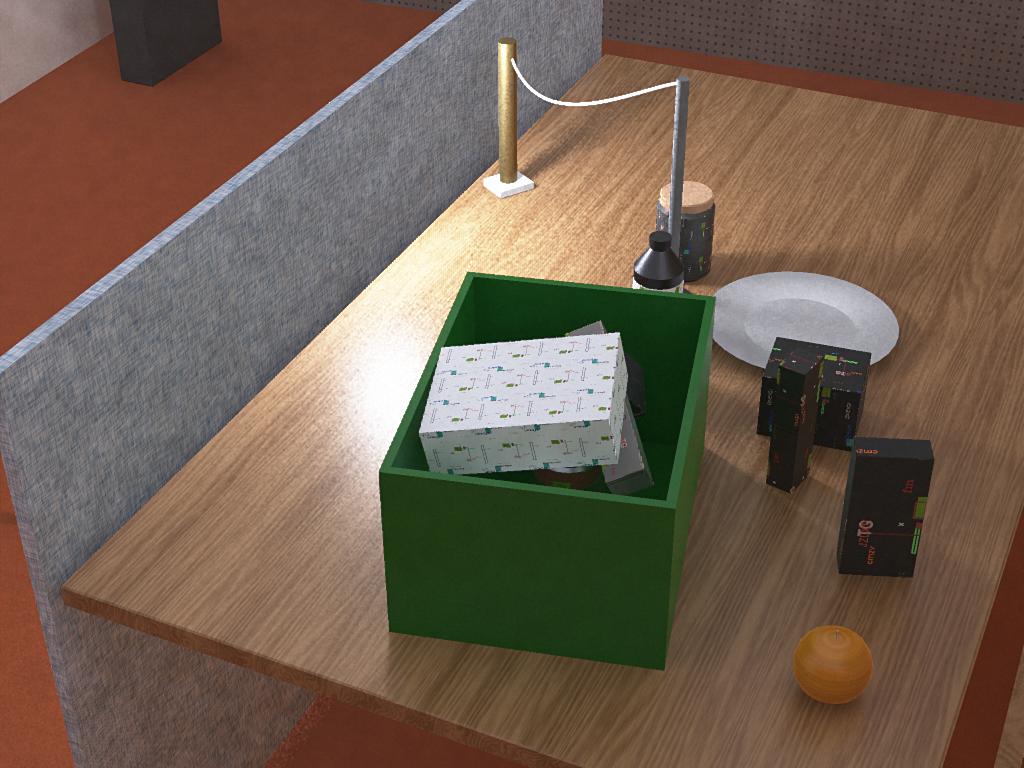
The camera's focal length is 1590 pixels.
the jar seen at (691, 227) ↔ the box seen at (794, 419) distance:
1.6ft.
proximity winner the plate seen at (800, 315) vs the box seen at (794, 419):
The box.
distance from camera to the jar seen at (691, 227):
7.4ft.
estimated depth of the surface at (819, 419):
6.5ft.
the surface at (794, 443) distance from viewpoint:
6.2ft.
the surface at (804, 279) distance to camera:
7.6ft.
